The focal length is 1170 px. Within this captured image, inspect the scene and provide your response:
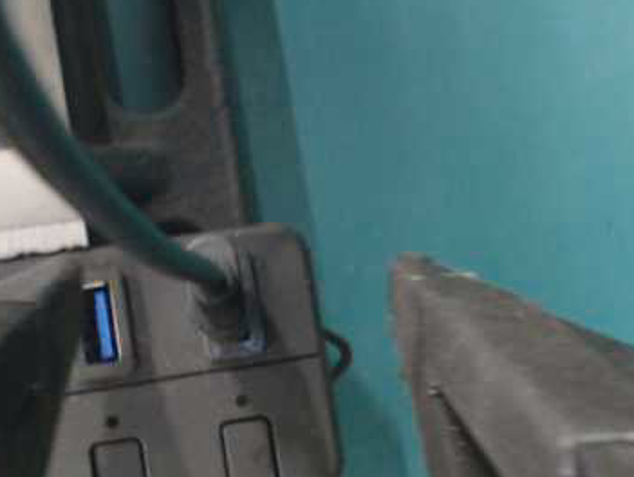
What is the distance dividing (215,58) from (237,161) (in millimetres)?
22

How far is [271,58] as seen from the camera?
0.252 metres

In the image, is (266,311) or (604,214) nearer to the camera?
(266,311)

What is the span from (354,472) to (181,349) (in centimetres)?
7.0

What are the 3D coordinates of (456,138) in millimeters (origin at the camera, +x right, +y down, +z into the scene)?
(30, -22, 255)

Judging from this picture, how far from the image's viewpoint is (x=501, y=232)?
253 millimetres

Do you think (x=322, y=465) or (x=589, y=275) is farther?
(x=589, y=275)

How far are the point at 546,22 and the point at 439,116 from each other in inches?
1.29

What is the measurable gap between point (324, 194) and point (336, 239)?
0.010 m

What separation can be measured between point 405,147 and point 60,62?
77 millimetres

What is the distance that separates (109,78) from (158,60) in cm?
1.2

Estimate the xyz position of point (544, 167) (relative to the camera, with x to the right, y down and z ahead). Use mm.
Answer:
(49, -15, 257)

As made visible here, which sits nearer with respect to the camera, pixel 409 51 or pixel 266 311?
pixel 266 311

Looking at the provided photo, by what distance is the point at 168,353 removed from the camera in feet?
0.604

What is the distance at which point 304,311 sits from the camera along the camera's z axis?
0.188 metres

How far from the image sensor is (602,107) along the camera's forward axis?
0.261m

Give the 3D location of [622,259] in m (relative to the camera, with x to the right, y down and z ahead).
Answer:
(0.066, 0.005, 0.256)

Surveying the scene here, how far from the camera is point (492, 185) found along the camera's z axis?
0.255m

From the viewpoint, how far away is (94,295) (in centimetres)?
18.5

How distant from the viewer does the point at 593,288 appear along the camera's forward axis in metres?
0.254

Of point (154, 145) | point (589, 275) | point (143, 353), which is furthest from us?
point (589, 275)

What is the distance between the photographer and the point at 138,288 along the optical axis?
0.606ft

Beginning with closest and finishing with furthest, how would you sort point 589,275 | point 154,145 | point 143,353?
point 143,353 < point 154,145 < point 589,275
